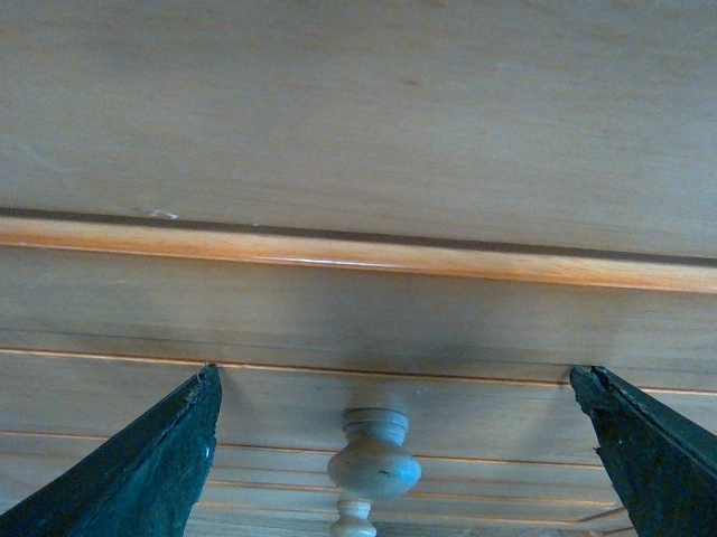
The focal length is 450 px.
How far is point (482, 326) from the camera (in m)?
0.084
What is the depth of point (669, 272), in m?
0.073
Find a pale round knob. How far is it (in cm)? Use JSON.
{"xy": [375, 464], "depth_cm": 11.1}
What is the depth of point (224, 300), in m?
0.081
